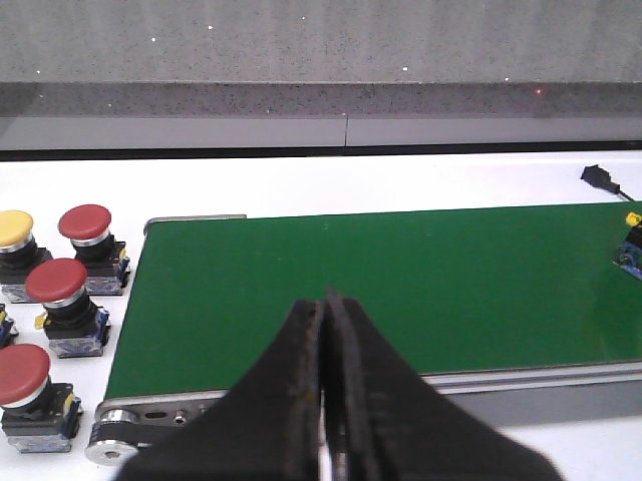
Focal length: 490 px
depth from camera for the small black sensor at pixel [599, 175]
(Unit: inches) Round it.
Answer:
roughly 22 in
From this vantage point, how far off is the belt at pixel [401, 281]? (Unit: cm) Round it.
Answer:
roughly 35 cm
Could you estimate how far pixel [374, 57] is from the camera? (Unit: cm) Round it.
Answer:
roughly 57 cm
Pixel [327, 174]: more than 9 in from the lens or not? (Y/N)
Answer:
Y
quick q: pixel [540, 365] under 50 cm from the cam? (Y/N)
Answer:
Y
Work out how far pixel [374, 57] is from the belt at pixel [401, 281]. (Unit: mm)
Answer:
roughly 319 mm
